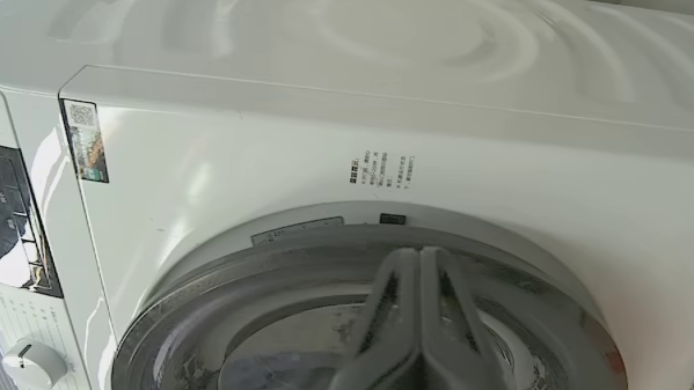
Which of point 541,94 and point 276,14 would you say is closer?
point 541,94

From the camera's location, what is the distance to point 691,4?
794 millimetres

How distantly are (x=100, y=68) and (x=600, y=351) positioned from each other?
1.495 feet

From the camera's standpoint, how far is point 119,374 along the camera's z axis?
1.576 feet

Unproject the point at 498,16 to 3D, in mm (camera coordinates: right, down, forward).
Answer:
(170, -201, 621)

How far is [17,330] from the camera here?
56.6 centimetres

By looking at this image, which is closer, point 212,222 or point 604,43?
point 212,222

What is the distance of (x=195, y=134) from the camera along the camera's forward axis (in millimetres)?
417

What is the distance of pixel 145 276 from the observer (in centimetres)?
49.9

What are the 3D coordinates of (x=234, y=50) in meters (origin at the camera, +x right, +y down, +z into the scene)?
(-0.096, -0.124, 0.492)

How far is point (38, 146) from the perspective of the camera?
17.22 inches

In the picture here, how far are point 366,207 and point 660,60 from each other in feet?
1.182

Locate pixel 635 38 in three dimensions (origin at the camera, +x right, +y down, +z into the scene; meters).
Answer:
(0.326, -0.177, 0.612)

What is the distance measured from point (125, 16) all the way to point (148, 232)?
0.206 m

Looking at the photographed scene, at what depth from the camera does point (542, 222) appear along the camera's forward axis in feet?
1.434

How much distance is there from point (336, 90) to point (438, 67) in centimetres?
10.5

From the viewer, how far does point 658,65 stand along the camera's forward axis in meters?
0.547

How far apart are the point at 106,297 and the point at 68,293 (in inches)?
1.32

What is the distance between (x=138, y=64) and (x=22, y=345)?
0.309m

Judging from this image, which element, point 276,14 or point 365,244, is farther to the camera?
point 276,14

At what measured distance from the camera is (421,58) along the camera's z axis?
507 mm
